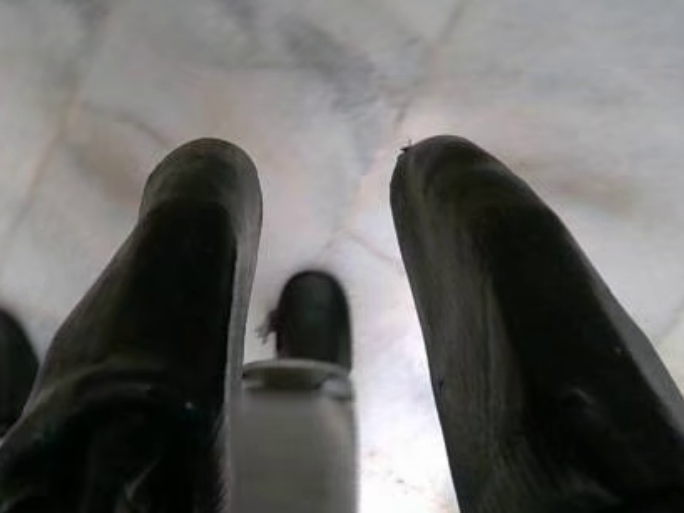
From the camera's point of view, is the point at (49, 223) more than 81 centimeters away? no
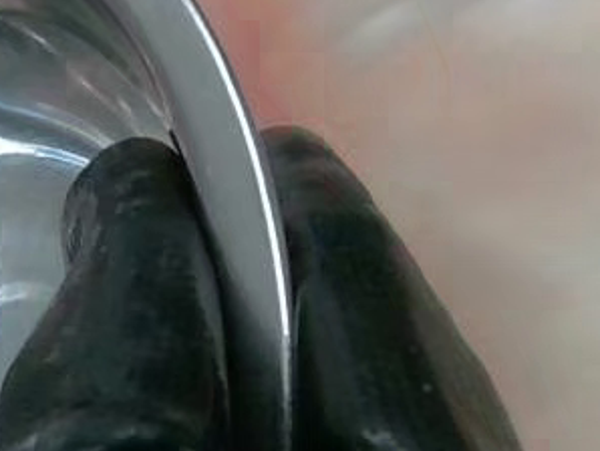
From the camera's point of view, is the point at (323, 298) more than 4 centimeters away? yes
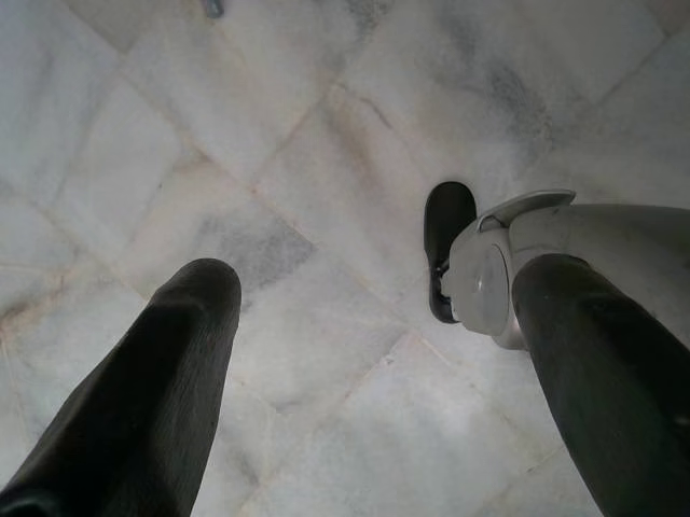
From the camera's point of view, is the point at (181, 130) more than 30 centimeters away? yes
